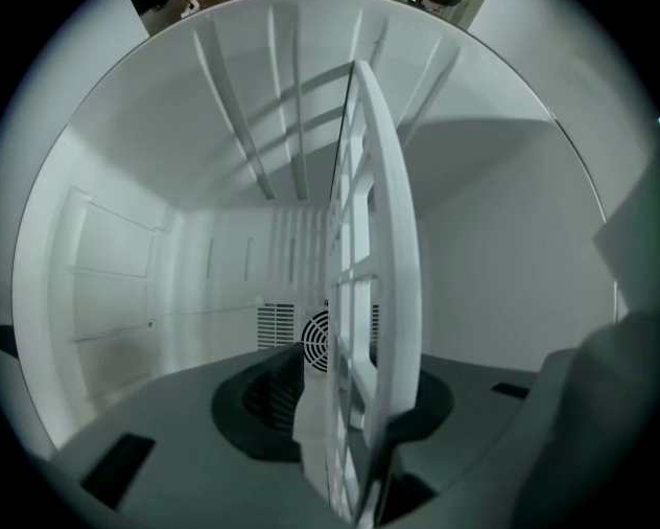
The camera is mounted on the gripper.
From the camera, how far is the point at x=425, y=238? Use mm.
200 mm
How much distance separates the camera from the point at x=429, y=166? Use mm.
117 mm
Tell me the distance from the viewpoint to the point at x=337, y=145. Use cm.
10.9 cm
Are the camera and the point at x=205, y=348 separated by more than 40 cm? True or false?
False
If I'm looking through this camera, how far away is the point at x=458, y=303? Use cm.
14.7 cm
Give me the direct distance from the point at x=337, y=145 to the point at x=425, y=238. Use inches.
6.6 in
